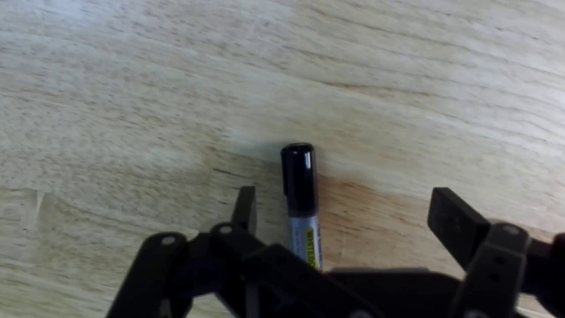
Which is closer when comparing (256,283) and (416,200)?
(256,283)

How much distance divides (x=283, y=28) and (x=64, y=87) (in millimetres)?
128

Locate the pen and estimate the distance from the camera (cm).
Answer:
[302,181], 17.6 cm

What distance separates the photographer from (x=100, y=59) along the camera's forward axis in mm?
181

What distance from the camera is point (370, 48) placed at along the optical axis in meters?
0.178

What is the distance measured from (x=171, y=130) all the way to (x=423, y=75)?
14.6 centimetres

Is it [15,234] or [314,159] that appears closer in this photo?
[314,159]

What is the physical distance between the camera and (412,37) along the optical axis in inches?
6.98

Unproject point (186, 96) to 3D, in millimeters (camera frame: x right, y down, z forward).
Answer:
(-56, -36, 184)

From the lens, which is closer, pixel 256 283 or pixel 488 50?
pixel 256 283

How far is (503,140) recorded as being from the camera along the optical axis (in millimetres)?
186

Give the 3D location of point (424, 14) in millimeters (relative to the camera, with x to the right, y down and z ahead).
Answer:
(76, -79, 175)

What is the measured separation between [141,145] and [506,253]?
0.179m

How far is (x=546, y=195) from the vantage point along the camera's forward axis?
0.191 meters

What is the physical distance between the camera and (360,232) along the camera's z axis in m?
0.197

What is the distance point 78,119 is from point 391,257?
0.203m

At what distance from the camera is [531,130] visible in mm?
185

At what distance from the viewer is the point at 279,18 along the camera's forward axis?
0.176 metres
